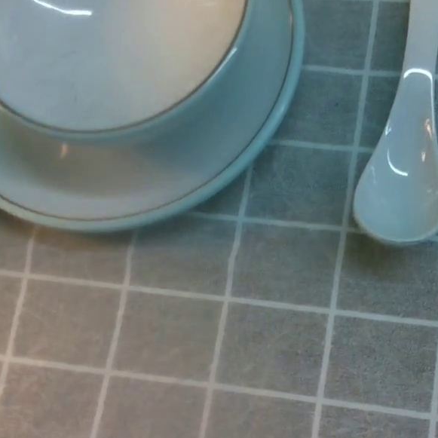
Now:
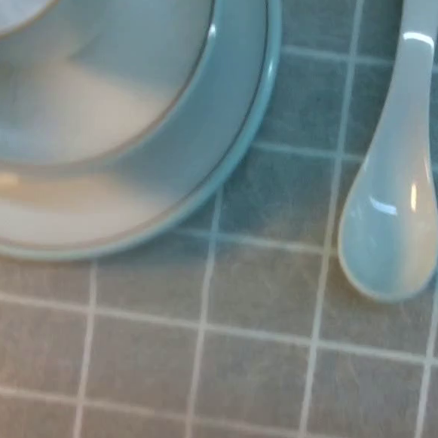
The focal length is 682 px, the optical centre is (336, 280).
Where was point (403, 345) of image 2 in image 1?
[418, 311]
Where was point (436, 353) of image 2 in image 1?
out of view
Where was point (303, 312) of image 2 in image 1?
[322, 283]
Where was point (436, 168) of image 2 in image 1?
out of view
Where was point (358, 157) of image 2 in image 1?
[371, 149]
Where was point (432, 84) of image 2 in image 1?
[436, 87]
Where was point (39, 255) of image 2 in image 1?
[84, 227]
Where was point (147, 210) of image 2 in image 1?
[183, 188]
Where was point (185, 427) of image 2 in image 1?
[206, 394]
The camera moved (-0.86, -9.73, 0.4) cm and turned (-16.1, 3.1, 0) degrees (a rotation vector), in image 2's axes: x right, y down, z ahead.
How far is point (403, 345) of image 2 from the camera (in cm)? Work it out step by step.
In image 1: (418, 311)
Lens distortion: small
Corrected for the turn = (418, 311) rotated by (16.1, -3.1, 0) degrees = (382, 117)
Disparity in y = 117 - 345 = -228 px
Pixels from centre = 117 - 280 = -163 px
Depth = (focal length * move down - pixels from centre * move ahead) / disparity = (682 * (-9.73) - (-163) * 0.4) / (-228) = (-6635.86 - (-65.2)) / (-228) = -6570.66 / (-228) = 28.8 cm
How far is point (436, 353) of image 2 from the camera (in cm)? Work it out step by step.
In image 1: out of view, so can't triangulate
Depth ~ 28.6 cm
